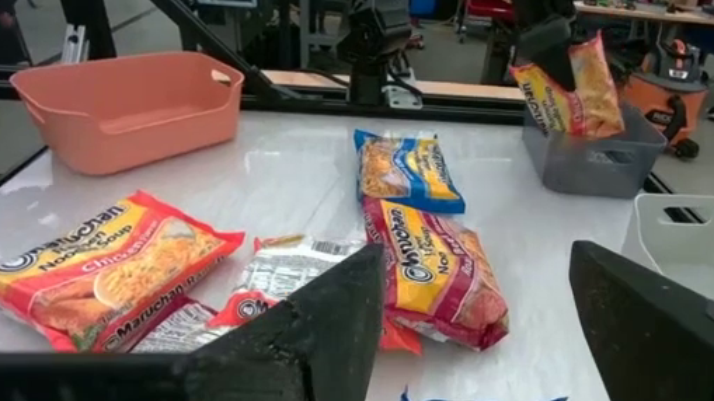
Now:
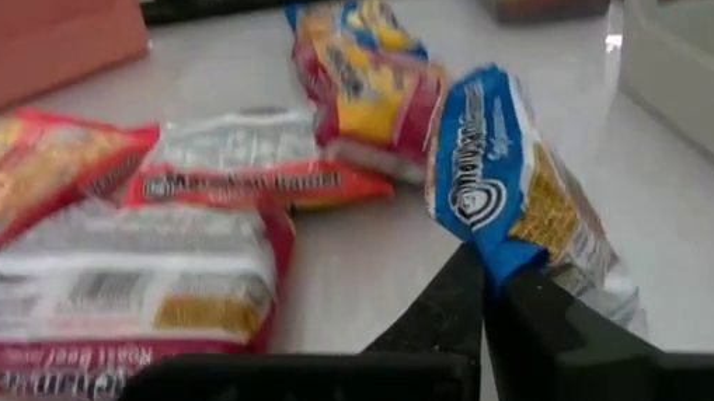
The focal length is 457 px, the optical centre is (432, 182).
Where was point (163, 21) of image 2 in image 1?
[245, 108]
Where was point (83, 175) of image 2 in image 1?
[185, 273]
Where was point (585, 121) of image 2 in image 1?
hidden
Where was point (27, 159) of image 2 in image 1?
[146, 249]
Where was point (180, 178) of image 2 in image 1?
[265, 305]
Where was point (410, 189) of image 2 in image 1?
[433, 346]
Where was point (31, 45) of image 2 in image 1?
[153, 129]
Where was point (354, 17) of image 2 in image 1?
[411, 156]
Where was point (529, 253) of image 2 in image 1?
moved
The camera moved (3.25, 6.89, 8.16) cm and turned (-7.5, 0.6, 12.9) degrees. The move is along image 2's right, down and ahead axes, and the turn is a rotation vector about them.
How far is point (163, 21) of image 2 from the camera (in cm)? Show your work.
Match in image 1: (245, 108)
Lens distortion: small
With the camera's turn undone = (245, 108) rotated by (7.5, -0.6, -12.9) degrees = (216, 91)
Shift in y = 91 - 21 = 70 px
Pixels from centre = 91 - 182 = -91 px
Depth = (focal length * move down - pixels from centre * move ahead) / shift = (457 * 6.89 - (-91) * 8.16) / 70 = (3148.73 - (-742.56)) / 70 = 3891.29 / 70 = 55.6 cm
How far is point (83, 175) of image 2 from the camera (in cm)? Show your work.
Match in image 1: (185, 273)
Lens distortion: small
With the camera's turn undone = (185, 273) rotated by (7.5, -0.6, -12.9) degrees = (204, 265)
Shift in x = 204 - 83 = 121 px
Pixels from centre = 204 - 432 = -228 px
Depth = (focal length * move right - pixels from centre * move ahead) / shift = (457 * 3.25 - (-228) * 8.16) / 121 = (1485.25 - (-1860.48)) / 121 = 3345.73 / 121 = 27.7 cm
